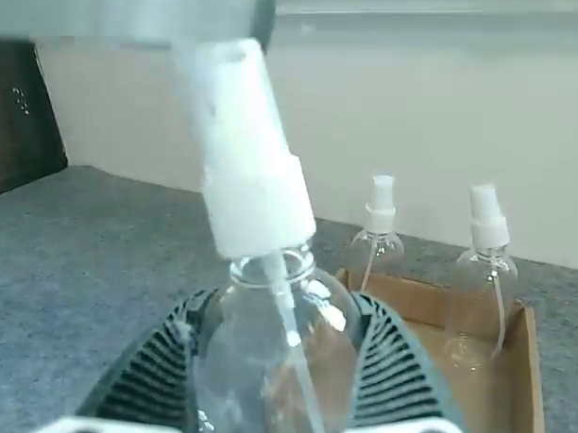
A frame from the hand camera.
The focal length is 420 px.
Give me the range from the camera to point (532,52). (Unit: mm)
approximately 377 mm
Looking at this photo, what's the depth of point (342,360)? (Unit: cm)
approximately 10.4 cm
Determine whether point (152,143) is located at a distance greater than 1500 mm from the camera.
no
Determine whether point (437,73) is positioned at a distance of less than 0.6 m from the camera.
yes
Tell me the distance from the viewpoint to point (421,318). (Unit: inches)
approximately 14.2 in
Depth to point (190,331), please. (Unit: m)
approximately 0.101 m
